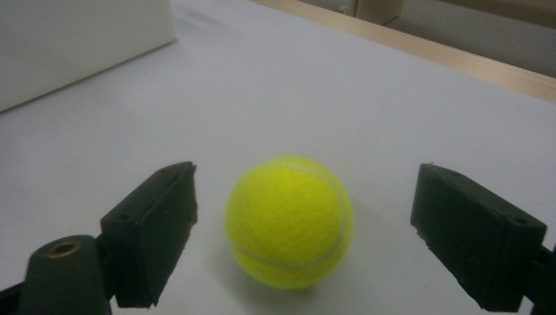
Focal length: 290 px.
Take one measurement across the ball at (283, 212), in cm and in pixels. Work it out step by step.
Physical size ~ 6.3 cm
Endpoints: (259, 164), (317, 280)
Size in the image = sqrt((317 - 259)**2 + (280 - 164)**2) = 130 px
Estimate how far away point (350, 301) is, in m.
0.16
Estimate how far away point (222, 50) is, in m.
0.36
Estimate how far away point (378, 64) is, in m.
0.33
